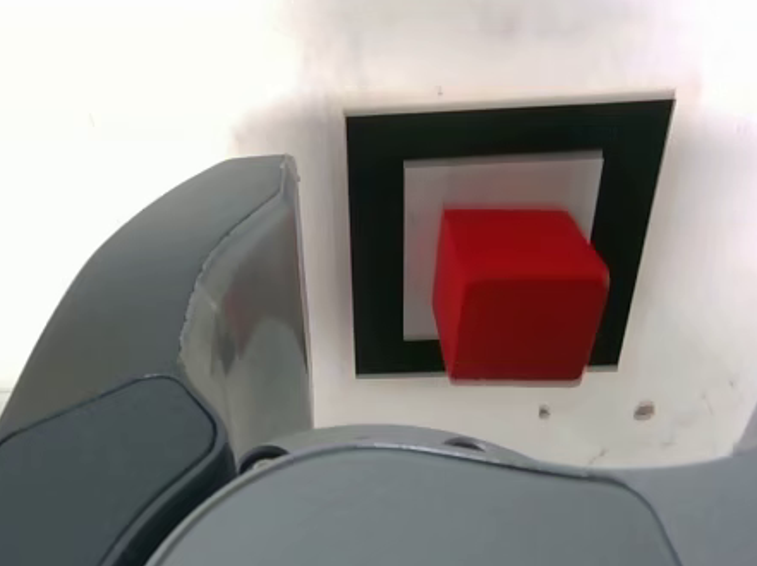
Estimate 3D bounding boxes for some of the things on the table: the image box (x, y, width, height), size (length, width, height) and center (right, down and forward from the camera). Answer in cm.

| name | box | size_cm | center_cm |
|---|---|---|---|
| red cube | [433, 209, 176, 172] | [4.2, 3.8, 4.0] | [3.9, 0.1, 21.7] |

